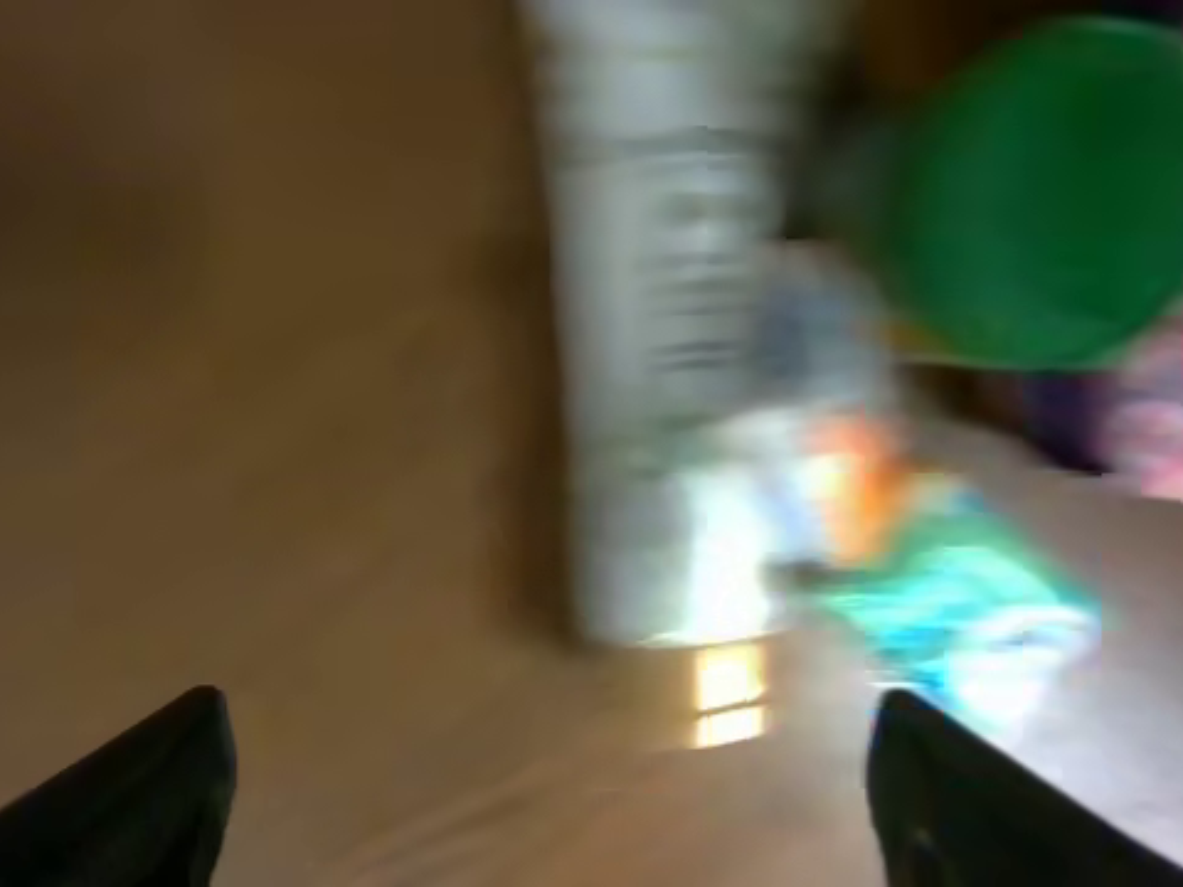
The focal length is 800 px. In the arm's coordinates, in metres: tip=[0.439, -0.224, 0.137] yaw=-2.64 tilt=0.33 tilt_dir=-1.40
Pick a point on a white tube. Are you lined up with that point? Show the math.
White tube: pixel (686, 321)
Spot straight below the gripper: (491, 505)
Gap right in the picture ≈ 0.043 m
Gap up in the picture ≈ 0.052 m
Picture right, in the arm's axes = (cos(yaw), sin(yaw)) = (cos(-2.64), sin(-2.64)) = (-0.877, -0.481)
Picture up, in the arm's axes = (-sin(yaw), cos(yaw)) = (0.481, -0.877)
Move = gap right × picture right + gap up × picture up = 0.043 × (-0.877, -0.481) + 0.052 × (0.481, -0.877) = (-0.013, -0.066) m
Target = tip + move = (0.439, -0.224) + (-0.013, -0.066) = (0.426, -0.290) m
Length of the move = √((-0.013)² + (-0.066)²) = 0.067 m
Lined up (within 0.02 m)? 0.067 ≥ 0.02, so no
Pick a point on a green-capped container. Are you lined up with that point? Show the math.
Green-capped container: pixel (1056, 183)
Spot straight below the gripper: (491, 505)
Gap right in the picture ≈ 0.105 m
Gap up in the picture ≈ 0.078 m
Picture right, in the arm's axes = (cos(yaw), sin(yaw)) = (cos(-2.64), sin(-2.64)) = (-0.877, -0.481)
Picture up, in the arm's axes = (-sin(yaw), cos(yaw)) = (0.481, -0.877)
Move = gap right × picture right + gap up × picture up = 0.105 × (-0.877, -0.481) + 0.078 × (0.481, -0.877) = (-0.055, -0.119) m
Target = tip + move = (0.439, -0.224) + (-0.055, -0.119) = (0.384, -0.343) m
Length of the move = √((-0.055)² + (-0.119)²) = 0.131 m
Lined up (within 0.02 m)? 0.131 ≥ 0.02, so no
